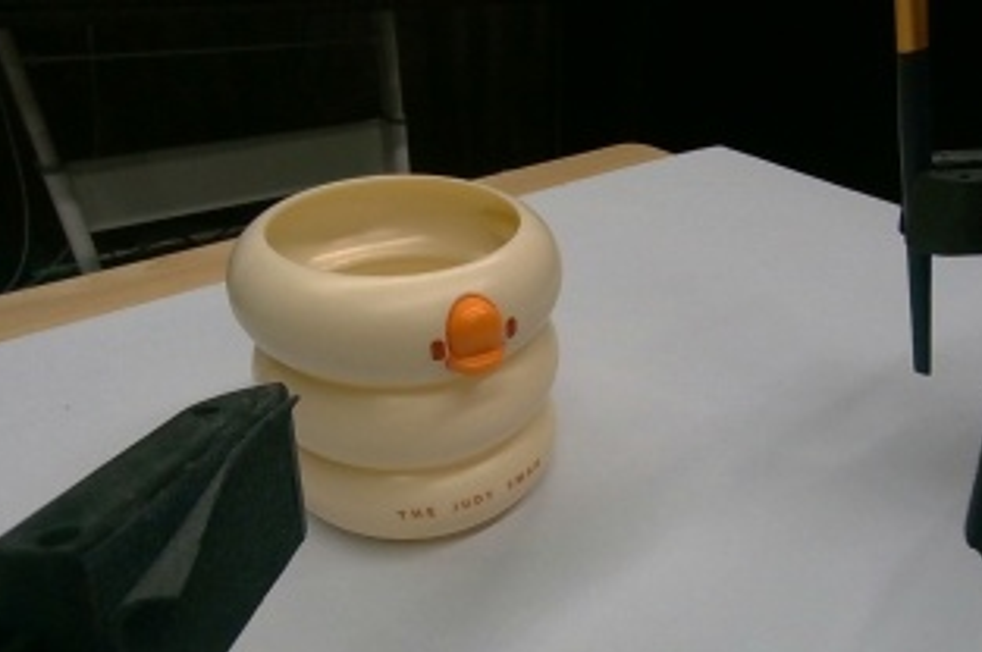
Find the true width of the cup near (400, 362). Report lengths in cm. 9.5cm
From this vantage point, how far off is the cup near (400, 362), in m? 0.185m
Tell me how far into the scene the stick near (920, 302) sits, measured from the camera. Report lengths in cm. 21.6cm
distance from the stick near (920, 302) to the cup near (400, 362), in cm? 16.3cm
